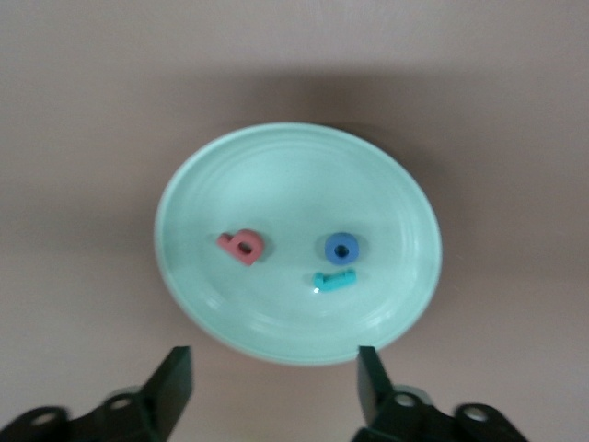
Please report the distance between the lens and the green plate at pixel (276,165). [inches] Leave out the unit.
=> 9.5
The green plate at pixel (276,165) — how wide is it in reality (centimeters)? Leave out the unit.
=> 19.5
